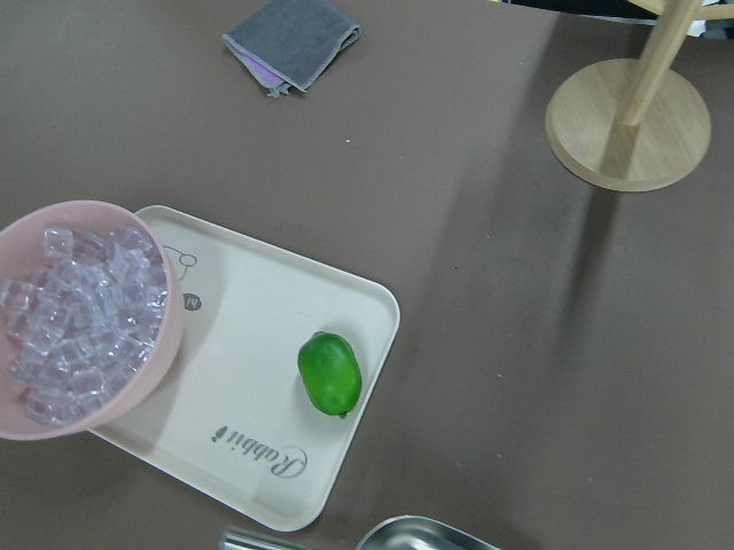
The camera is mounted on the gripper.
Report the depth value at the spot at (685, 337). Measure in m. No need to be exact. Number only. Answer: 0.44
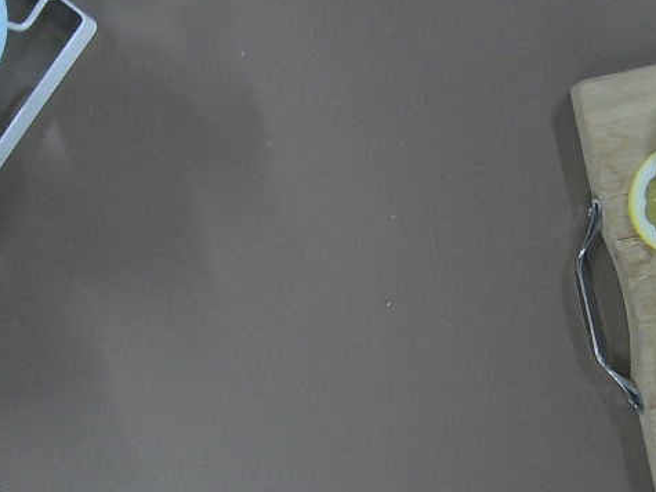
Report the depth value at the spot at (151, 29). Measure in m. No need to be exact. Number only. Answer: 0.36
